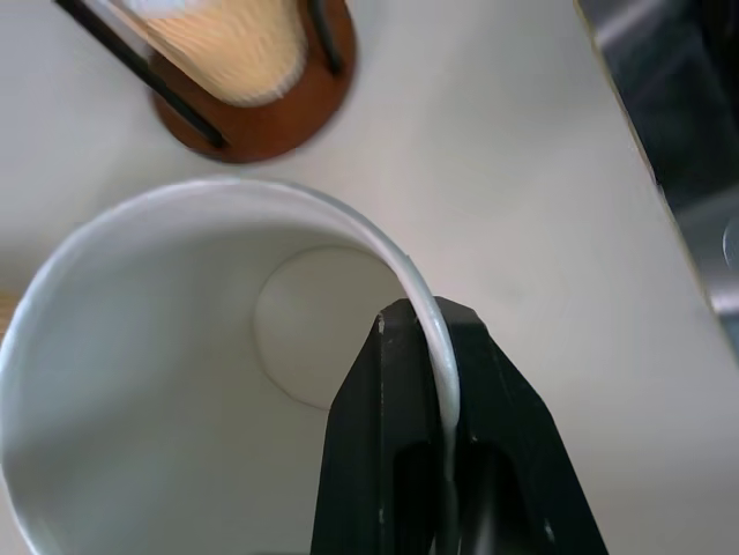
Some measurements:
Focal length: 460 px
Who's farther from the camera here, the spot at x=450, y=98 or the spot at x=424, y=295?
spot at x=450, y=98
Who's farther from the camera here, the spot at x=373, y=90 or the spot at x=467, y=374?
spot at x=373, y=90
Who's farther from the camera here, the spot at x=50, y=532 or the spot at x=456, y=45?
spot at x=456, y=45
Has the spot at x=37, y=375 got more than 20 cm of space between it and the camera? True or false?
False.
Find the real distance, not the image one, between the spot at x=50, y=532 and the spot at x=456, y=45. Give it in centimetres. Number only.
22.4
